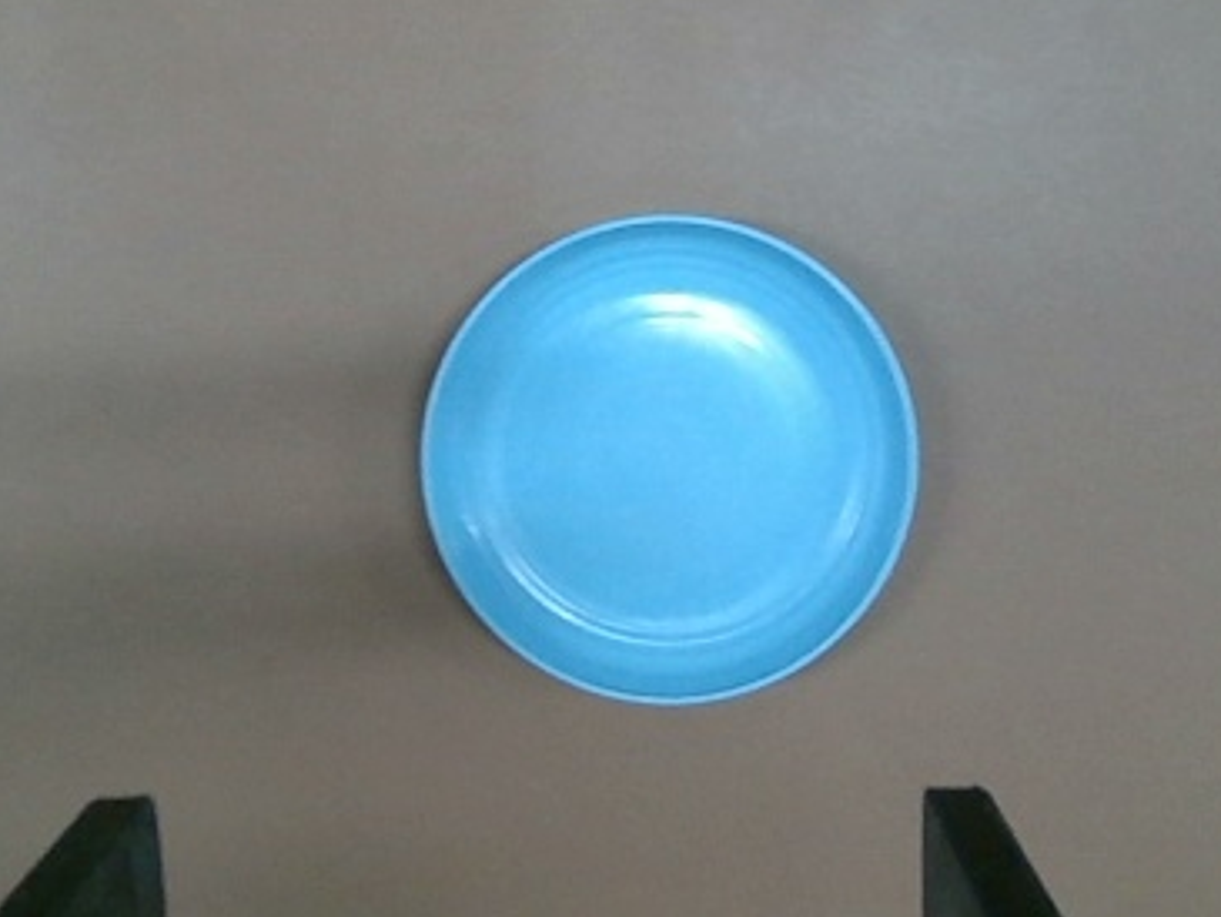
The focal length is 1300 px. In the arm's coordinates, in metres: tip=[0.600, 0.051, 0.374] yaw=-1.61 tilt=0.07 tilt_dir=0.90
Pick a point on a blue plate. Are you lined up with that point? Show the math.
Blue plate: pixel (667, 450)
Spot straight below the gripper: (651, 416)
Gap right in the image ≈ 0.007 m
Gap up in the image ≈ -0.015 m
Image right, in the arm's axes = (cos(yaw), sin(yaw)) = (cos(-1.61), sin(-1.61)) = (-0.039, -0.999)
Image up, in the arm's axes = (-sin(yaw), cos(yaw)) = (0.999, -0.039)
Move = gap right * image right + gap up * image up = 0.007 * (-0.039, -0.999) + (-0.015) * (0.999, -0.039) = (-0.015, -0.006) m
Goal = tip + move = (0.600, 0.051) + (-0.015, -0.006) = (0.585, 0.045) m
Distance to move = sqrt((-0.015)^2 + (-0.006)^2) = 0.016 m
Lined up (within 0.02 m)? 0.016 < 0.02, so yes
